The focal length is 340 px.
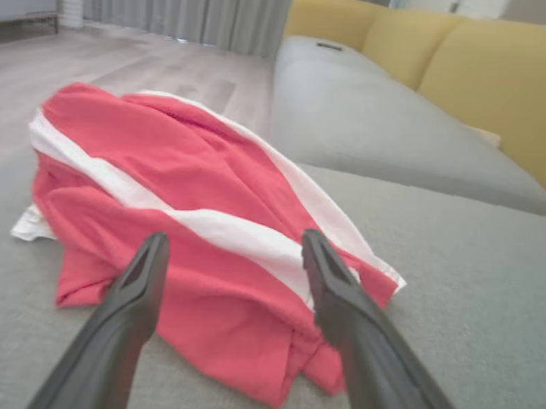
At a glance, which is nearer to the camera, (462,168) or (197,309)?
(197,309)

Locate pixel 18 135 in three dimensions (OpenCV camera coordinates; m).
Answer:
(-0.879, -0.242, 1.065)

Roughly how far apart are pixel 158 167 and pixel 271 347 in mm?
138

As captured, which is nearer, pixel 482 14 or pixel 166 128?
pixel 166 128

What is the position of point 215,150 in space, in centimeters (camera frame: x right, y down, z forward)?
(-4.5, -4.3, 26.2)

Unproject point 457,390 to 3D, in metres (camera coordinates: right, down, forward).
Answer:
(0.116, 0.117, 0.219)

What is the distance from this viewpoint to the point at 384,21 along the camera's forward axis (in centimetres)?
236.0

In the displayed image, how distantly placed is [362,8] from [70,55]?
82.54 inches

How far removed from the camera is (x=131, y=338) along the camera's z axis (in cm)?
6.9

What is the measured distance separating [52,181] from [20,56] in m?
2.189

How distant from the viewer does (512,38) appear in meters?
1.119

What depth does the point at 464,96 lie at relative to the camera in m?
1.263

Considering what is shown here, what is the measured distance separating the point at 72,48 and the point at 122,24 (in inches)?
56.64

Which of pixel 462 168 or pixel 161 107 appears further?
pixel 462 168

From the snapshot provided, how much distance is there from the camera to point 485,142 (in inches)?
37.53

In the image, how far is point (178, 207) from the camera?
0.753 ft

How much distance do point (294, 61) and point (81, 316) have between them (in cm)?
156.4

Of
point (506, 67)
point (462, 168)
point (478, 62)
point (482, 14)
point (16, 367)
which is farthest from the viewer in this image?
point (482, 14)

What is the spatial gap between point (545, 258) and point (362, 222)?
0.685ft

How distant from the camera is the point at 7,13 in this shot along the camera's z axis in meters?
1.871

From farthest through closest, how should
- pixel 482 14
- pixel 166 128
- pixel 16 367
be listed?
pixel 482 14 > pixel 166 128 > pixel 16 367

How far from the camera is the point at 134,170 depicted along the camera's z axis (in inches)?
8.94

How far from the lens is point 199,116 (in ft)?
0.895
